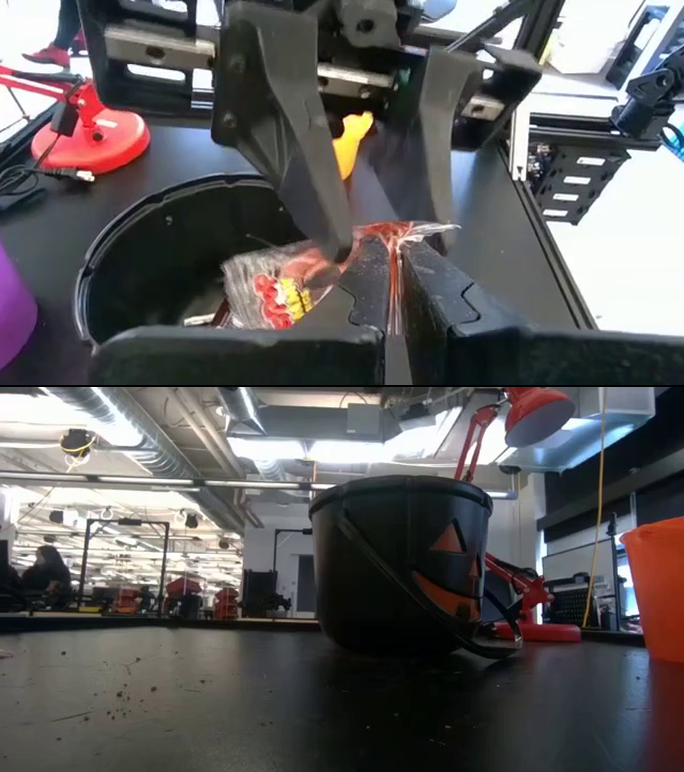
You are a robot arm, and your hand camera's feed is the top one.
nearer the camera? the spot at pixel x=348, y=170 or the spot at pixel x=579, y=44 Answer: Going with the spot at pixel x=348, y=170.
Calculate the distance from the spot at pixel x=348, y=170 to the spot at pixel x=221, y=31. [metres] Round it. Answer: Around 0.40 m.
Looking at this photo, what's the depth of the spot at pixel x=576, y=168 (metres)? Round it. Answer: The camera is 0.64 m from the spot at pixel x=576, y=168.
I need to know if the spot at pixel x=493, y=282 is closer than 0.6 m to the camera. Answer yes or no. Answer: yes
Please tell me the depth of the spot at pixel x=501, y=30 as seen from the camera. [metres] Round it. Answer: 0.51 m, roughly.
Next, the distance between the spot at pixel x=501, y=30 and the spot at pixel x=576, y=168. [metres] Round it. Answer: Close to 0.29 m.
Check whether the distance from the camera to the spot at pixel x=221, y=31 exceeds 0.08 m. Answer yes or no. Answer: yes
